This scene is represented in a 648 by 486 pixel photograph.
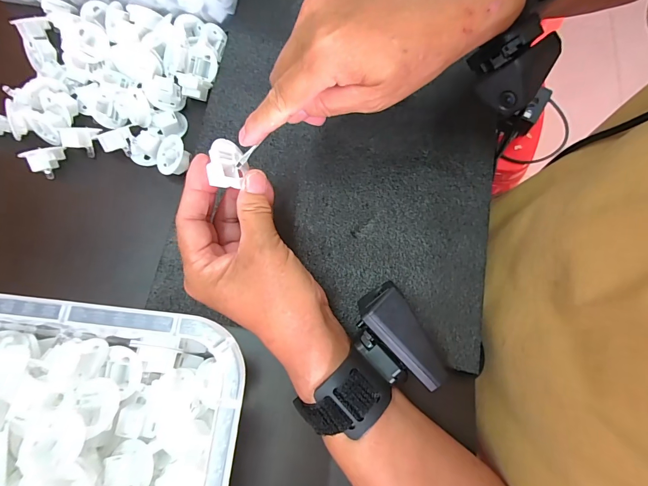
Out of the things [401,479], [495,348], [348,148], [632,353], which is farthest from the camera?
[348,148]

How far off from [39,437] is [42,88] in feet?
0.91

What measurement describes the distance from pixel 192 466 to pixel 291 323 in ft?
0.34

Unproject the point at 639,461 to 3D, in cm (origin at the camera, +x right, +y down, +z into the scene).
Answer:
(13.7, 9.5, 15.5)

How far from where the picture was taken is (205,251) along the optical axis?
22.3 cm

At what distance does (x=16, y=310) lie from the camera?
0.453 feet

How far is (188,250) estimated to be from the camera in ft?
0.72

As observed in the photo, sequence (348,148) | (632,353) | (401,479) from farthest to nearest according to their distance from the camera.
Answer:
1. (348,148)
2. (401,479)
3. (632,353)

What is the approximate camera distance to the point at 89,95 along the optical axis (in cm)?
31.5

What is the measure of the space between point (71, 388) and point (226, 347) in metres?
0.14

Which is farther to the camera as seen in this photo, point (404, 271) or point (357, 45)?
point (404, 271)

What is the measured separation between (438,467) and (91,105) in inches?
15.09

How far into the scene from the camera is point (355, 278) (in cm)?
27.8

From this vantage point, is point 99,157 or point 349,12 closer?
point 349,12

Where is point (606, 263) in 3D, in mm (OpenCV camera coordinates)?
(153, 11, 193)

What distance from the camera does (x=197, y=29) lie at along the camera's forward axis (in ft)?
1.09

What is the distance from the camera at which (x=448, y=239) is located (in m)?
0.28

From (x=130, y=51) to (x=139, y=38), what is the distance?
14 millimetres

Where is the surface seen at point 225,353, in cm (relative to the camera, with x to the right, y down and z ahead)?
(-3.7, 4.2, 13.6)

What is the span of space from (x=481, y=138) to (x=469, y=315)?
0.488ft

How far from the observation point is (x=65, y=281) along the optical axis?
0.946ft

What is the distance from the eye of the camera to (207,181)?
227 millimetres
